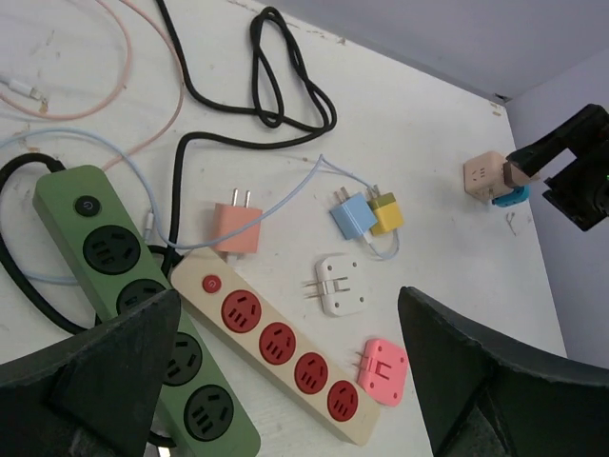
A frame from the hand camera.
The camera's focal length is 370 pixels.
Q: If the image's left-right axis were kept as is, which side of the green power strip would the white adapter near (341, 290) be on: left or right?
A: right
B: left
A: A
Q: Suppose the white adapter near (341, 290) is centered in the frame; which way should the camera turn to center the green power strip instead, left or right?
A: left
B: right
A: A
Q: First claim: the pink adapter near (383, 366) is nearer the camera than the green power strip. Second claim: the green power strip is nearer the camera than the pink adapter near (383, 366). Which is false, the first claim or the second claim?
A: the first claim
B: the second claim
A: A
Q: With y measured upward from the image's bottom edge, which of the green power strip or the white adapter near (341, 290) comes first when sorting by y descending?
A: the green power strip
B: the white adapter
A: A
